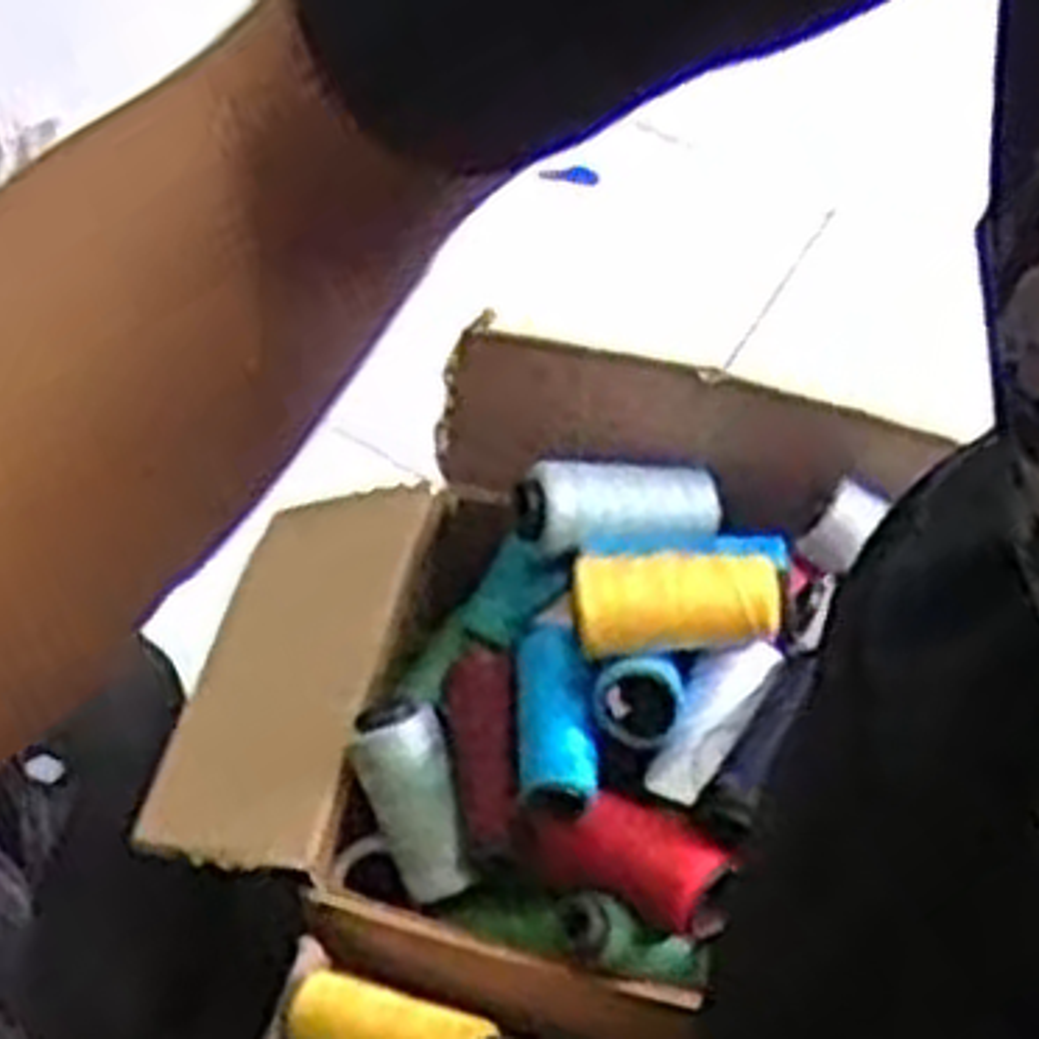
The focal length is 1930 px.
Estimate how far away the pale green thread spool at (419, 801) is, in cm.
109.1
